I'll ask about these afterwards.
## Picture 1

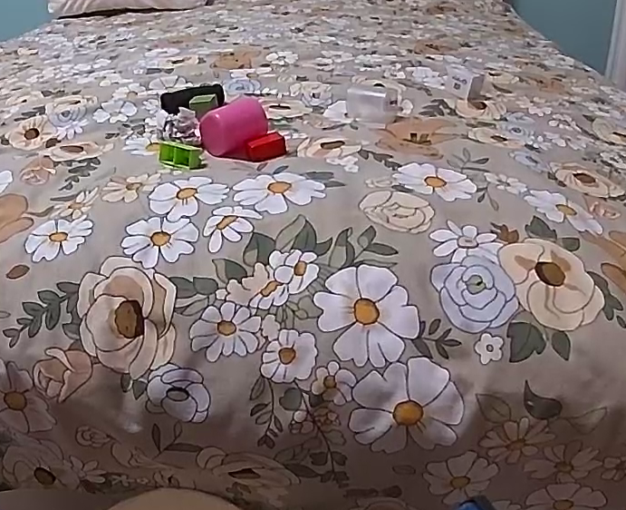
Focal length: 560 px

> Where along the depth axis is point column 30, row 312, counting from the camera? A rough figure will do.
0.39 m
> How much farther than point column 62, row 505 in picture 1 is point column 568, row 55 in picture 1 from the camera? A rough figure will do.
0.75 m
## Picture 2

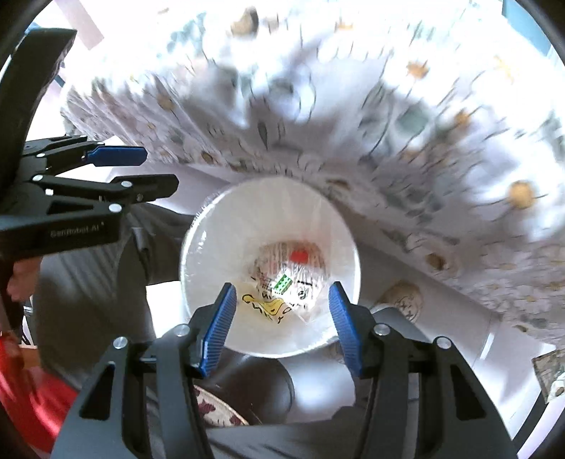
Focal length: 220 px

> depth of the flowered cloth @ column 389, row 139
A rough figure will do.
0.11 m
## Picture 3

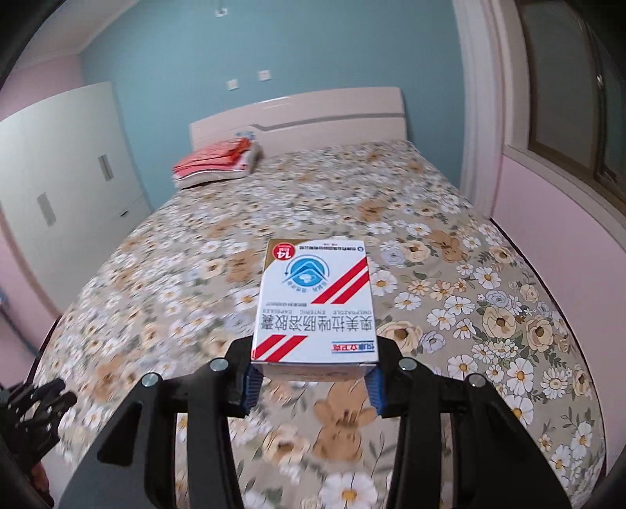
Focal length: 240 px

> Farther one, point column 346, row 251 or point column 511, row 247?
point column 511, row 247
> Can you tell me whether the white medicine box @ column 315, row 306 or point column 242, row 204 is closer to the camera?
the white medicine box @ column 315, row 306
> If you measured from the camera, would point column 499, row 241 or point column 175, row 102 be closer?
point column 499, row 241
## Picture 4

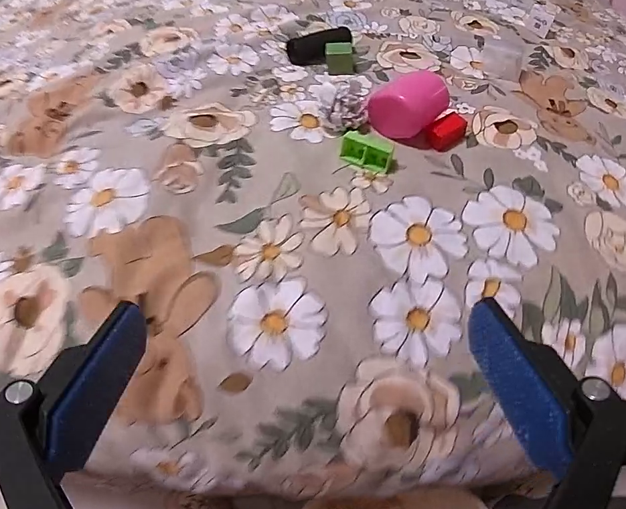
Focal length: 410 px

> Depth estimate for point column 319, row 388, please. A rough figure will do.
0.25 m
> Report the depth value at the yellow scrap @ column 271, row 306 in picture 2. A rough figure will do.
0.44 m
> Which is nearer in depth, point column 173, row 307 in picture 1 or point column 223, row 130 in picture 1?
point column 173, row 307 in picture 1
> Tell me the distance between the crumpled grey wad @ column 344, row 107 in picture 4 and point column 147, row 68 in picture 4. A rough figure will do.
0.27 m
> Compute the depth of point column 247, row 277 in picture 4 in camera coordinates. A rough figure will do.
0.28 m
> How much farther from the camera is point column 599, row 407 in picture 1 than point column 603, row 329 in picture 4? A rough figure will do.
0.11 m
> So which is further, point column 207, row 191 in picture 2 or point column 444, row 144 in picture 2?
point column 207, row 191 in picture 2
